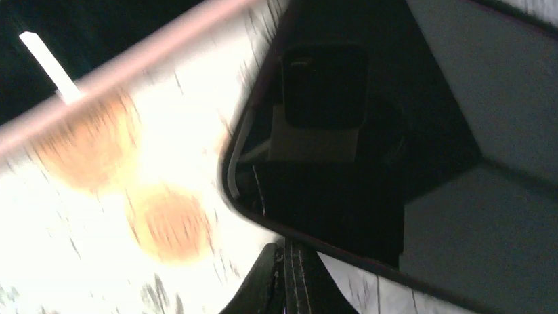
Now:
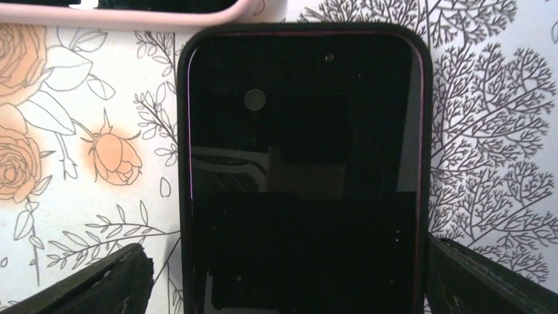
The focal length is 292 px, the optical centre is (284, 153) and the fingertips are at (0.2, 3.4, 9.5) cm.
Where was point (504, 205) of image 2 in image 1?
out of view
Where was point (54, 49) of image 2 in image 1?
[136, 94]
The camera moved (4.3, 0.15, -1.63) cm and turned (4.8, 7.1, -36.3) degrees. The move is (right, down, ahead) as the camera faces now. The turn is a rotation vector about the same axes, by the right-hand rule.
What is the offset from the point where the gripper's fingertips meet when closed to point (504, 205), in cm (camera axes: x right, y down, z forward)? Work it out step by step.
Same point in image 1: out of view, so can't triangulate
Depth by eye ~ 9.8 cm
Right of the camera ~ 7.5 cm
Down from the camera ~ 1.8 cm
Offset = (right, down, depth) - fingertips = (7.5, 1.8, 9.8) - (0.2, 3.4, 9.5) = (7.3, -1.6, 0.3) cm
Is that point where the fingertips would close? no
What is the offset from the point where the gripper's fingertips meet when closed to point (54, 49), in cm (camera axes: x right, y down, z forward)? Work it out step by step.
Same point in image 1: (136, 94)
Lens distortion: small
Corrected for the turn = (136, 94) rotated by (-4.8, -7.1, 36.3) degrees = (155, 25)
Shift in x = 155 - 54 = 101 px
Pixels from centre = 155 - 284 = -129 px
Depth = (focal length * move right - pixels from centre * move ahead) / shift = (292 * 4.3 - (-129) * (-1.63)) / 101 = (1255.6 - 210.27) / 101 = 1045.33 / 101 = 10.3 cm
Right of the camera = (x - centre x) * depth / focal length = (54 - 284) * 10.3 / 292 = -8.1 cm
Down from the camera = (y - centre y) * depth / focal length = (49 - 153) * 10.3 / 292 = -3.7 cm
Offset = (right, down, depth) - fingertips = (-8.1, -3.7, 10.3) - (0.2, 3.4, 9.5) = (-8.3, -7.1, 0.8) cm
Is that point where the fingertips would close? no
